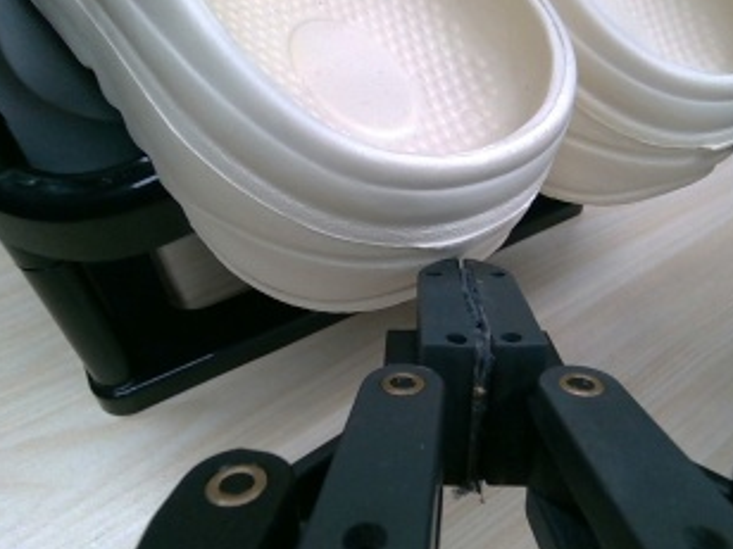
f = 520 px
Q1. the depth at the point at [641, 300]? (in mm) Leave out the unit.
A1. 251

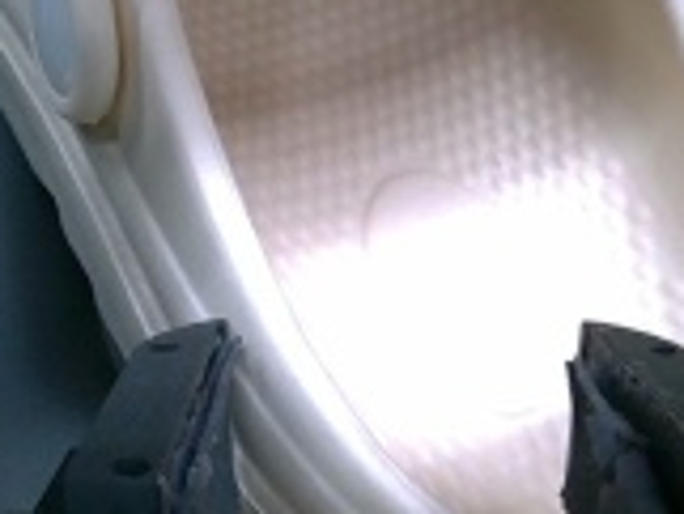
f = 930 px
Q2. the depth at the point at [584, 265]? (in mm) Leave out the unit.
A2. 155

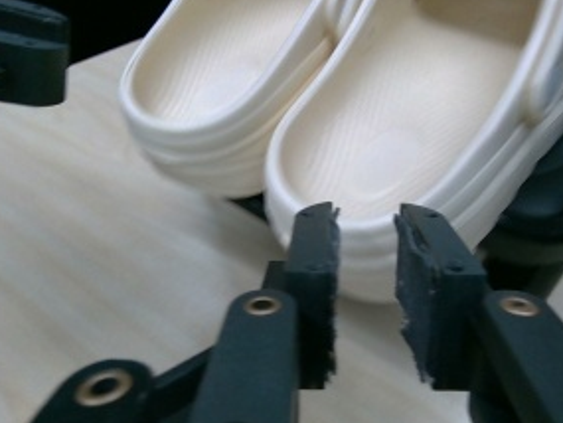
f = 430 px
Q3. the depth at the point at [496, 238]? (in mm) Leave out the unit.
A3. 185

